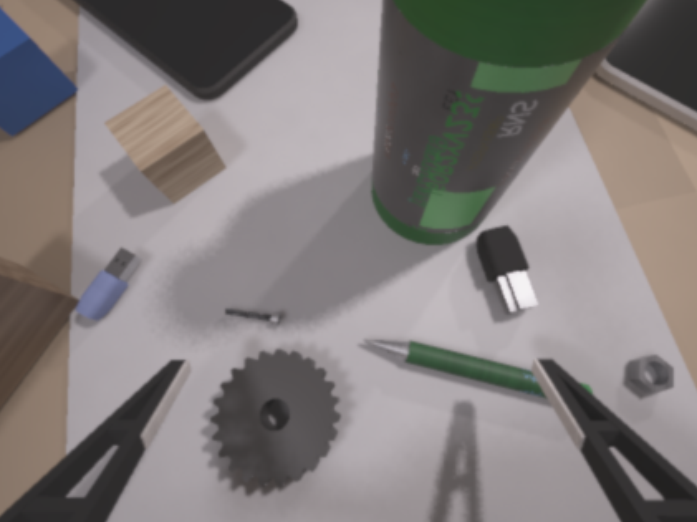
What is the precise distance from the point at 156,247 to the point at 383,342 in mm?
111

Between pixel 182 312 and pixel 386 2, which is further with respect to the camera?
pixel 182 312

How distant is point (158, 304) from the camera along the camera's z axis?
0.567 ft

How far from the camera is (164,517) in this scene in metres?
0.148

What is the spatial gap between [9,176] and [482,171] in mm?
224

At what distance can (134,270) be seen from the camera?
17.8 centimetres

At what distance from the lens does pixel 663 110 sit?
0.197m

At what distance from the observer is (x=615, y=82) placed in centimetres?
20.2

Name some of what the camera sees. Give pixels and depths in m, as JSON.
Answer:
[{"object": "nut", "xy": [659, 368], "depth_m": 0.156}, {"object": "block", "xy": [166, 145], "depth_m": 0.162}, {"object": "bolt", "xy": [254, 315], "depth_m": 0.166}, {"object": "plug", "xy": [505, 267], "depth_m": 0.160}, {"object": "bottle", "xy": [490, 62], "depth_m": 0.079}, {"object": "pen", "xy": [464, 365], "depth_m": 0.153}]

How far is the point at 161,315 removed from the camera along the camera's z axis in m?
0.171

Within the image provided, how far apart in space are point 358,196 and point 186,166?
7.8cm

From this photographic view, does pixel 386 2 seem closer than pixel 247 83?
Yes

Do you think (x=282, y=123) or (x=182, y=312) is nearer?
(x=182, y=312)

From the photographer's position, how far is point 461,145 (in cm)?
10.5

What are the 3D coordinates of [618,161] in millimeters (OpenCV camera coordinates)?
(131, -48, 191)

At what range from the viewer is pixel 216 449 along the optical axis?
0.154 meters

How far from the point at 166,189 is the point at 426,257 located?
0.392ft

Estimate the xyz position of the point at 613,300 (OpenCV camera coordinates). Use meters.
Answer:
(0.113, 0.017, 0.168)
